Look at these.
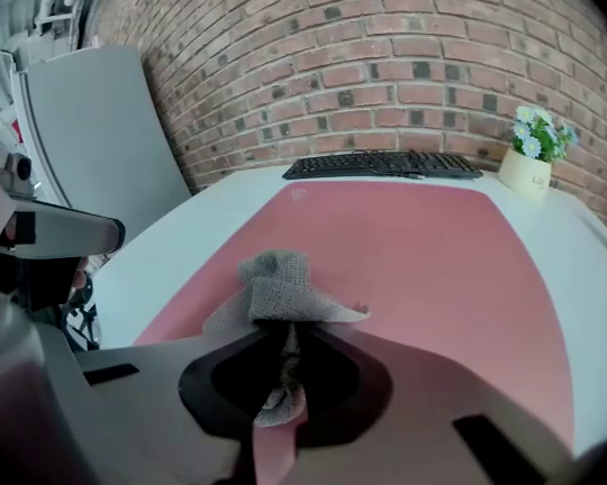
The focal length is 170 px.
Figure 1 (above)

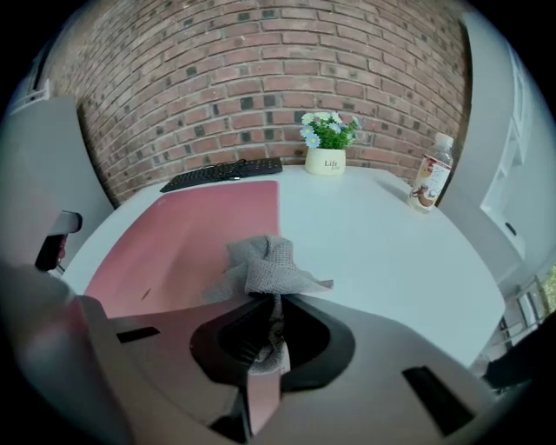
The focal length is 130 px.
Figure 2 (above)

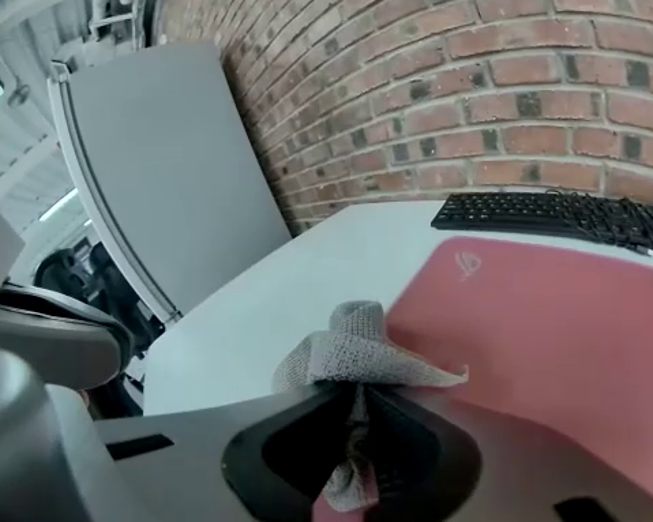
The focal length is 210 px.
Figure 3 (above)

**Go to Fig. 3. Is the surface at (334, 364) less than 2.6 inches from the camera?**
No.

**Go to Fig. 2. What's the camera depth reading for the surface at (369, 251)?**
6.1 inches.

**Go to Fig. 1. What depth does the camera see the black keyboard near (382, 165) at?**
12.4 inches.

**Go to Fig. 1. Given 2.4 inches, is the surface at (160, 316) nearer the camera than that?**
No.

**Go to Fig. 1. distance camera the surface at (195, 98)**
17.7 inches.

